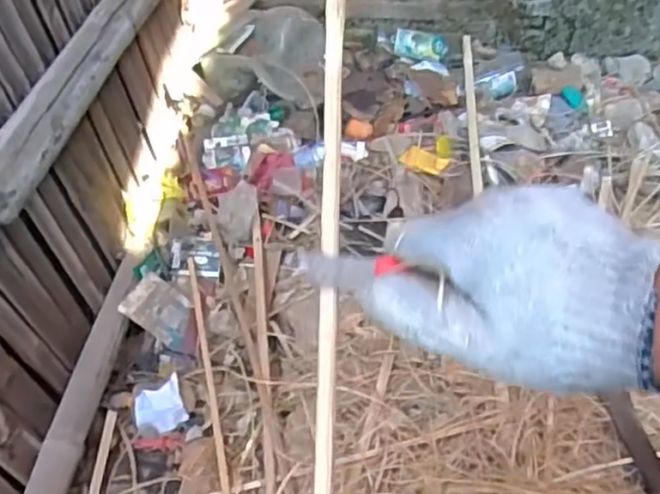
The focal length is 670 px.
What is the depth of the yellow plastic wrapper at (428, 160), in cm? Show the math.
Edge pixels: (401, 155), (445, 169)
True span ≈ 7.9 cm
Span in the image = √((445 − 401)² + (169 − 155)²) = 46 px
Depth = focal length × true span / span in the image = 670 × 7.9 / 46 = 115.1 cm
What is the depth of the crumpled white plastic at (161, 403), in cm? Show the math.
Edge pixels: (175, 372), (140, 433)
True span ≈ 9.2 cm
Span in the image = √((175 − 140)² + (433 − 372)²) = 70 px
Depth = focal length × true span / span in the image = 670 × 9.2 / 70 = 88.1 cm
